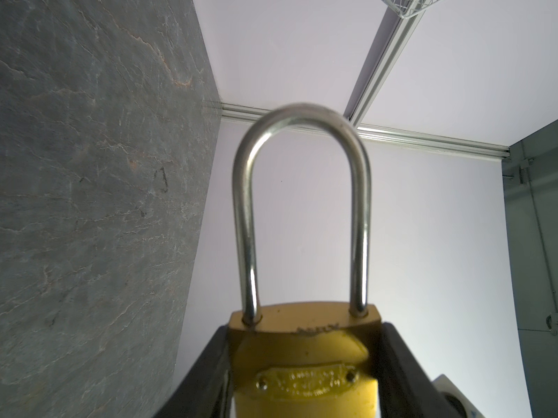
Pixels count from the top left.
Q: So how far away from us is the brass padlock @ column 306, row 365 in this picture?
(A) 12.5cm (B) 7.6cm
A: B
Q: Which is the more faraway one, the silver shackle @ column 301, row 119 or pixel column 202, row 288?
(A) pixel column 202, row 288 (B) the silver shackle @ column 301, row 119
A: A
Q: How far away does pixel column 516, row 372 sit from the point where this was shot?
(A) 27.7cm (B) 60.8cm (C) 90.1cm (D) 41.0cm
A: B
Q: Tell me the distance between the camera and pixel column 457, row 282.
(A) 99.8cm (B) 65.6cm (C) 43.1cm (D) 28.3cm
A: B
Q: I'd like the distance from the camera to pixel column 291, row 246.
(A) 105.2cm (B) 65.9cm
A: B
Q: How far is the silver shackle @ column 301, row 119 away from the brass padlock @ column 306, row 365?
(A) 7.3cm (B) 13.3cm (C) 24.2cm
A: A
